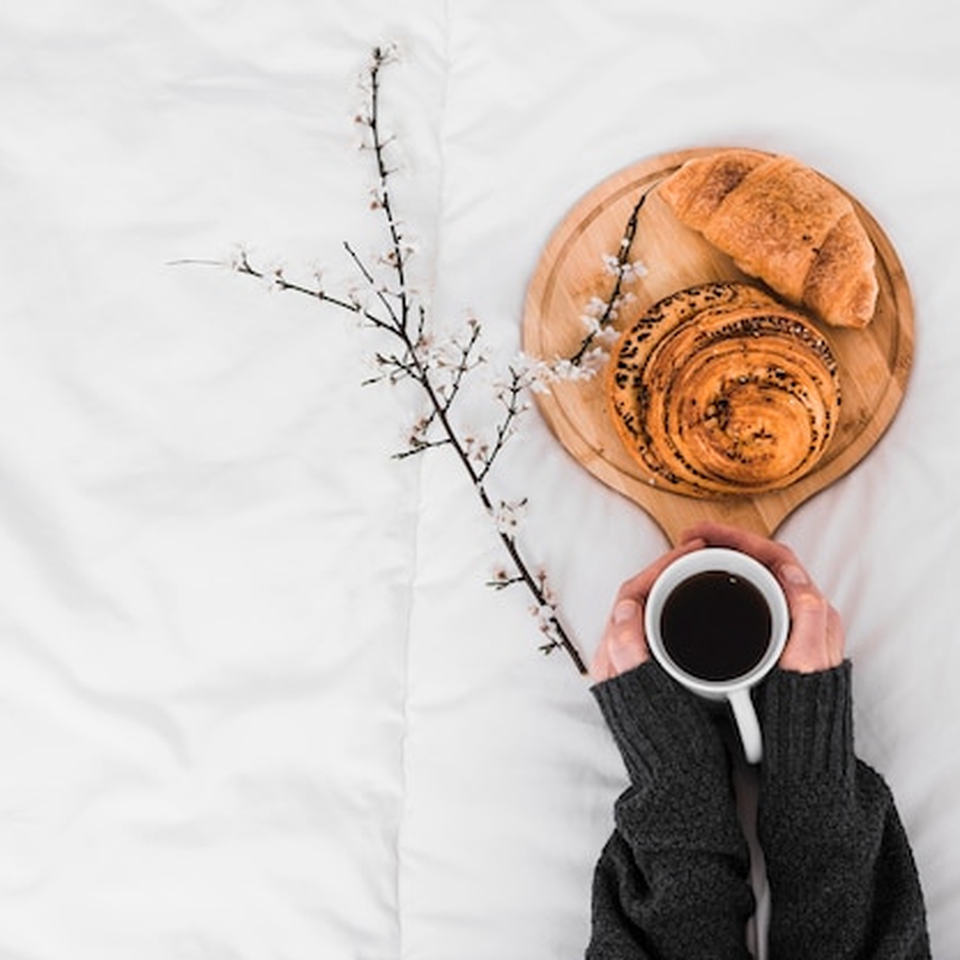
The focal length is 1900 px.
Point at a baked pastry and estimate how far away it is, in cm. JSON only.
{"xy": [724, 392], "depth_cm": 107.0}
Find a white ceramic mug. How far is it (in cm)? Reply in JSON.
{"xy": [719, 629], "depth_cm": 108.4}
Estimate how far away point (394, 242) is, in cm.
119.7
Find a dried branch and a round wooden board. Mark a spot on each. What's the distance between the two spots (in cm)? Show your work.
Dried branch: at (433, 369), depth ≈ 117.5 cm
Round wooden board: at (666, 277), depth ≈ 115.8 cm
Offset in the image plane ≈ 15.5 cm
Depth offset = 117.5 - 115.8 = 1.7 cm
Total distance = √(offset in the image plane² + depth offset²) = √(15.5² + 1.7²) = 15.6 cm
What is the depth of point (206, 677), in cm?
116.8
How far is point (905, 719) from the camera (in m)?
1.164
